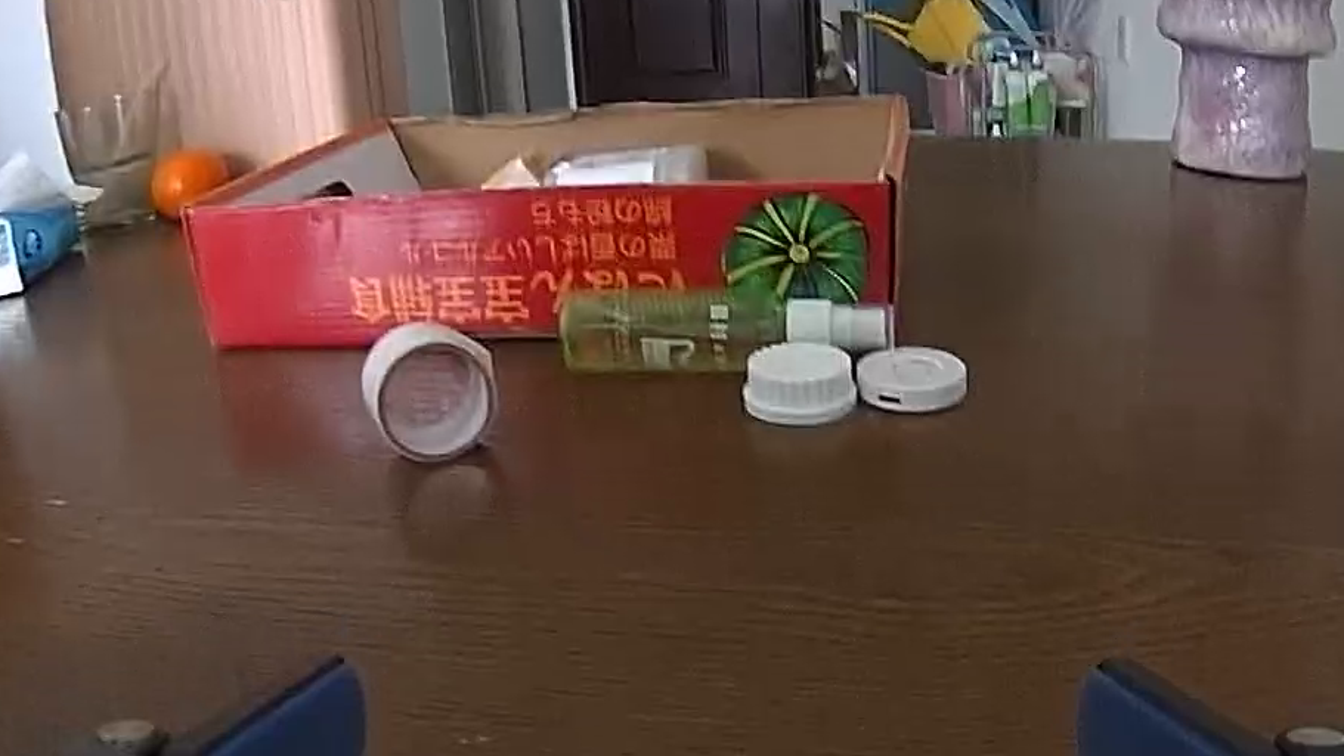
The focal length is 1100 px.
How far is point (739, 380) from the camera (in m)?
0.419
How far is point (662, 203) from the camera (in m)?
0.426
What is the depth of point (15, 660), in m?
0.262
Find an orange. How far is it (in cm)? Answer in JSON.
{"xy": [185, 164], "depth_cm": 76.1}
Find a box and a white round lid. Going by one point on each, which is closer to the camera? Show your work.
Box: at (372, 231), depth ≈ 45.0 cm
White round lid: at (898, 377), depth ≈ 39.1 cm
Compare the depths: 39.1 < 45.0
Closer: white round lid
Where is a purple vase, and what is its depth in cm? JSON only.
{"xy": [1242, 11], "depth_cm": 66.6}
